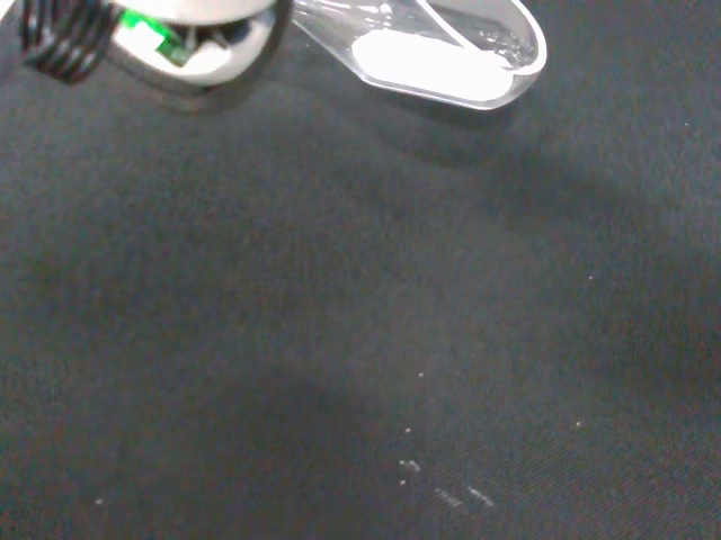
From this vantage point, how far off is the spot at (596, 156)?
The camera is 19.7 centimetres from the spot at (596, 156).
Estimate the camera's range to the spot at (246, 419).
14.2 centimetres, roughly.
Is the spot at (313, 131) at less than 41 centimetres from the camera?
Yes.
Camera distance of the spot at (156, 224)?
The depth is 16.3 centimetres.
In this picture, how far from the camera is the spot at (400, 309)?
Its depth is about 16.1 centimetres.
Find the distance between the spot at (630, 449) and the spot at (400, 309).
It comes to 5.9 centimetres.
